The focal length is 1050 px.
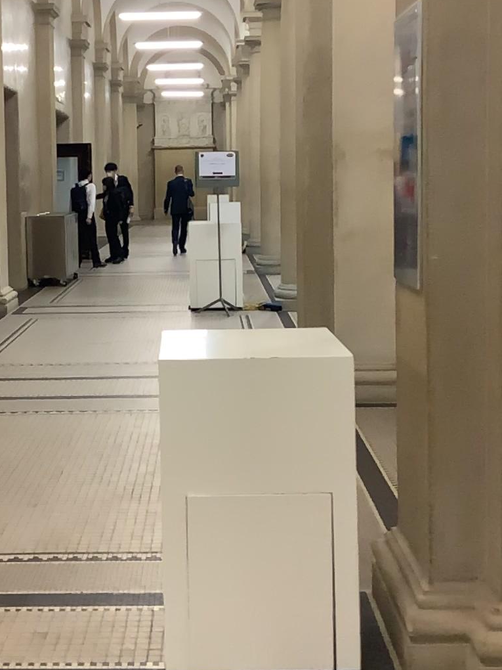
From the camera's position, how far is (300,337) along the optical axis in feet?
11.1

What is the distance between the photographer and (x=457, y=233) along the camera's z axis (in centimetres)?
327

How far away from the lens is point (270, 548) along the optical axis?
3.29 metres

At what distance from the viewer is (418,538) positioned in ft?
11.5

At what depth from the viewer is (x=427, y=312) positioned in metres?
3.39

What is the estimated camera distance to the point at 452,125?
320cm

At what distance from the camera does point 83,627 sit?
12.0ft

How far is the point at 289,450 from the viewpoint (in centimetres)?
326

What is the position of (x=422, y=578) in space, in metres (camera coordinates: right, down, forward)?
(0.53, 0.75, 3.42)

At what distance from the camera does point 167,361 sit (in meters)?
3.31
